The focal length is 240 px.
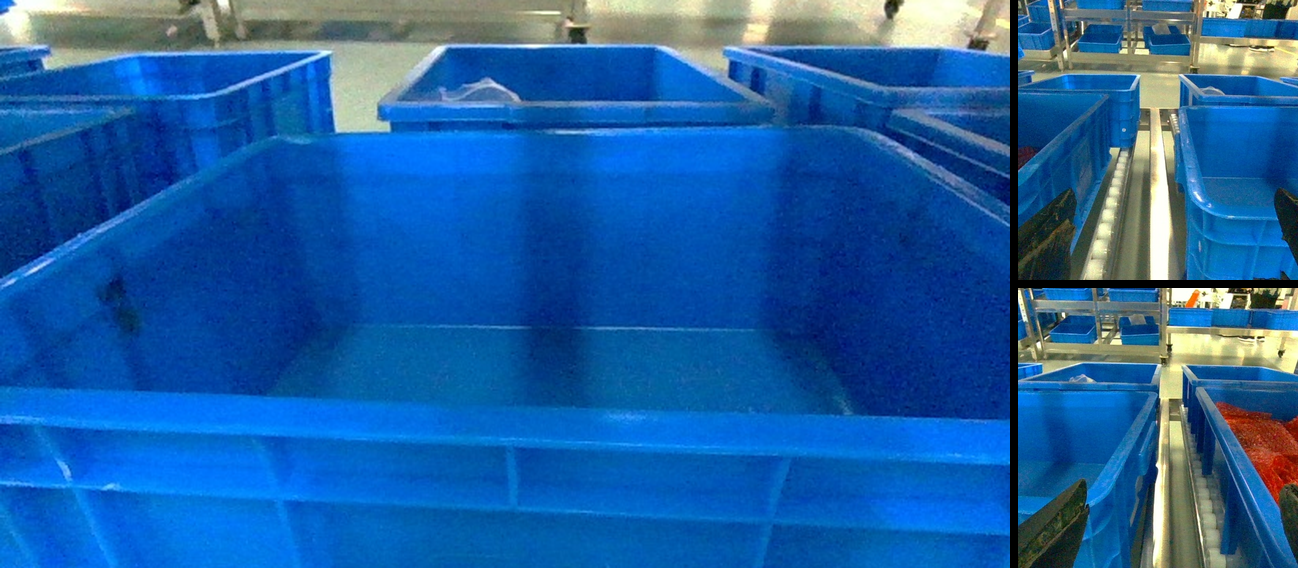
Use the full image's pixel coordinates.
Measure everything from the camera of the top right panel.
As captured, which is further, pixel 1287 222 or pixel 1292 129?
pixel 1292 129

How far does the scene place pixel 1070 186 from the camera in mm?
321

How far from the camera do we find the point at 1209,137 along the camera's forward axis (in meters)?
0.478

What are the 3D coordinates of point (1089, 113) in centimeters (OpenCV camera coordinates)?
(-11.5, -4.5, 39.4)

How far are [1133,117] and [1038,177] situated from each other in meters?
0.460

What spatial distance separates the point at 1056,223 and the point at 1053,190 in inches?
7.74

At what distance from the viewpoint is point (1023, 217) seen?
0.200 metres

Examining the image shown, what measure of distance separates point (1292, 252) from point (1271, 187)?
44.4cm

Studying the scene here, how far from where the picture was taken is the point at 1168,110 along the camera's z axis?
3.373 ft

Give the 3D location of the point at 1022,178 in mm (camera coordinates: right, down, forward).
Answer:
(-111, 31, 190)

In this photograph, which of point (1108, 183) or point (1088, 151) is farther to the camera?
point (1108, 183)

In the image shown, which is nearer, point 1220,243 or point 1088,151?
point 1220,243

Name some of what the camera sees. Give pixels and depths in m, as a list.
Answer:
- steel rail (1157, 193): 0.459 m

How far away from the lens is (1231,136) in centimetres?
47.7

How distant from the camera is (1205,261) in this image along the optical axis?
19.4 centimetres

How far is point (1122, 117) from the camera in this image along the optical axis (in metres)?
0.619

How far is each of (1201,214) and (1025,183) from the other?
0.150 meters

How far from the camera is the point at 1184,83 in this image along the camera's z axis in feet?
2.687
